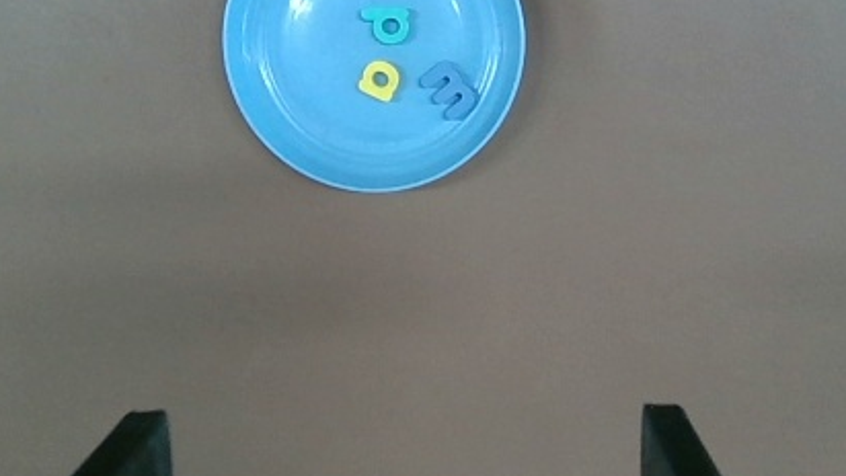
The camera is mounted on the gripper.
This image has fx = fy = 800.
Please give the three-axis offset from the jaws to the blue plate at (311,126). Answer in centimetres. 9.2 cm left, 2.6 cm up, 38.0 cm forward
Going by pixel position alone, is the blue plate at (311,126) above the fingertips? yes
